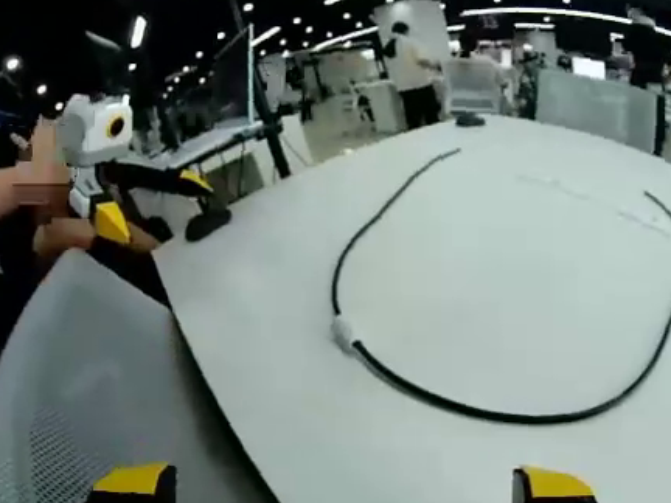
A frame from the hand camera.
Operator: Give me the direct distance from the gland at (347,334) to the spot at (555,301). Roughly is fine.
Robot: 204 mm.
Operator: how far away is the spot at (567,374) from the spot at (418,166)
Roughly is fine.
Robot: 550 mm.
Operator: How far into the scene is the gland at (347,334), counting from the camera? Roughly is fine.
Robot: 286 mm.
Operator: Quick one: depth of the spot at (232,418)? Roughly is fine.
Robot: 242 mm.
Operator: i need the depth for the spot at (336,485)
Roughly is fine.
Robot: 174 mm.
